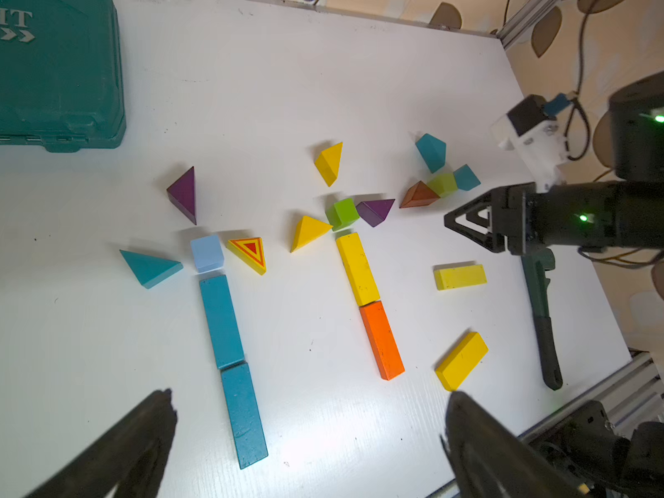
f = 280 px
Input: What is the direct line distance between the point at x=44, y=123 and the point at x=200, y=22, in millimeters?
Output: 255 mm
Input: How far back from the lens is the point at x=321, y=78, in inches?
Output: 17.6 in
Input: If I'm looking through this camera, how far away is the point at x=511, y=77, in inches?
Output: 26.4 in
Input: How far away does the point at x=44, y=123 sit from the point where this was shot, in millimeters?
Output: 240 mm
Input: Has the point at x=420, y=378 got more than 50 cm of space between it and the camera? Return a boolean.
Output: False
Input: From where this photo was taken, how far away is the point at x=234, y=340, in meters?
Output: 0.292 m
